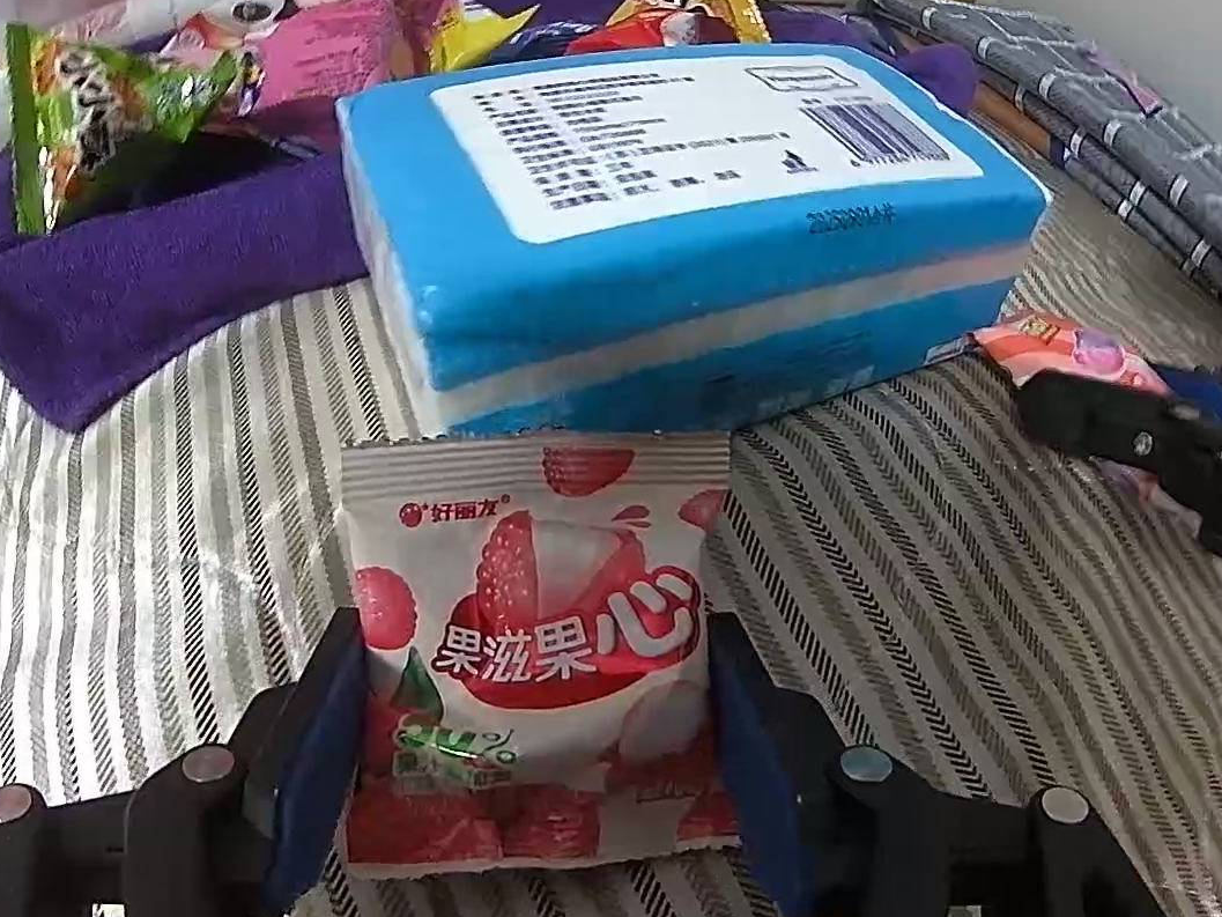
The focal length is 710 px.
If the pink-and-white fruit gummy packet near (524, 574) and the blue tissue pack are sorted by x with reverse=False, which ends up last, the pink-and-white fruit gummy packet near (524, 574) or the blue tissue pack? the blue tissue pack
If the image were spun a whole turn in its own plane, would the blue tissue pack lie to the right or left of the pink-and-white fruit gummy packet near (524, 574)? right
